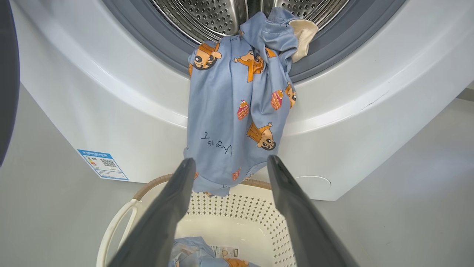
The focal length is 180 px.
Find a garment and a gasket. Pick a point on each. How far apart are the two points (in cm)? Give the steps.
Garment: at (233, 111), depth ≈ 21.5 cm
Gasket: at (344, 37), depth ≈ 18.9 cm
Offset in the image plane ≈ 14.2 cm
Depth offset = 21.5 − 18.9 = 2.6 cm
Total distance = √(offset in the image plane² + depth offset²) = √(14.2² + 2.6²) = 14.4 cm
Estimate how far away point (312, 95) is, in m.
0.244
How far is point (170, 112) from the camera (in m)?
0.269
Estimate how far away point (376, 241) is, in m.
0.399
